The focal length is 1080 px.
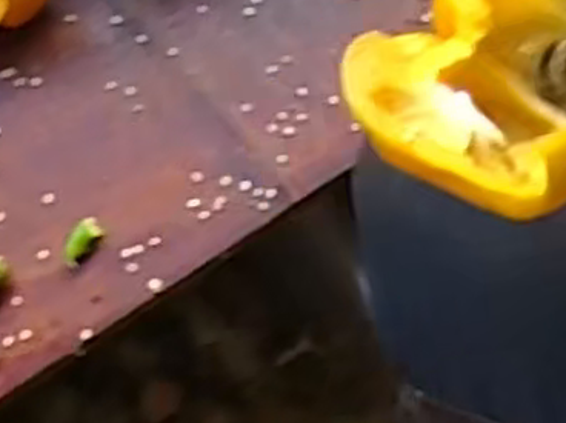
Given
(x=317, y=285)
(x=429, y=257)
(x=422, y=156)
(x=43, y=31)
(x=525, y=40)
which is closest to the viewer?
(x=422, y=156)

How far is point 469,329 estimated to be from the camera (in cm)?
45.0

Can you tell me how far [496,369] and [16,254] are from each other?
23.1 centimetres

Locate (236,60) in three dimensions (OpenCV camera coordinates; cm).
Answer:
(-2.5, -7.9, 56.2)

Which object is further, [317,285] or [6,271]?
[317,285]

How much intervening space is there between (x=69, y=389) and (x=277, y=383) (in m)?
0.137

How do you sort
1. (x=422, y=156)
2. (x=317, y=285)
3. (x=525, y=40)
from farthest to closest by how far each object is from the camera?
(x=317, y=285), (x=525, y=40), (x=422, y=156)

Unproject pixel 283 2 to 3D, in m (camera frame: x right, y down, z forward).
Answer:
(0.000, -0.113, 0.576)

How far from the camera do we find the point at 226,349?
743 millimetres

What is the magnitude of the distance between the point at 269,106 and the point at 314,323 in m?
0.220

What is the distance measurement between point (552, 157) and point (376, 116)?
59mm

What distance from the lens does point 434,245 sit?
458 millimetres

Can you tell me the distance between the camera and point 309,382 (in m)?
0.723

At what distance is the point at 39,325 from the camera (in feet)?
1.652

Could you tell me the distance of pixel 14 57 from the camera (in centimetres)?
56.3

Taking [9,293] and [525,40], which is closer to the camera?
[525,40]

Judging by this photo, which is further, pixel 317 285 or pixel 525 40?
pixel 317 285

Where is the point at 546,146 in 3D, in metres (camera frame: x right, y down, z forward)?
(0.086, -0.021, 0.352)

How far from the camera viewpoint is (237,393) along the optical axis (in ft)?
2.408

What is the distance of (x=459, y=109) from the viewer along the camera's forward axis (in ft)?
1.155

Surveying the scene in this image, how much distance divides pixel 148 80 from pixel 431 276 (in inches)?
7.35

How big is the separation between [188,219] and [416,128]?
0.650 feet

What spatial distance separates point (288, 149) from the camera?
53.7 centimetres
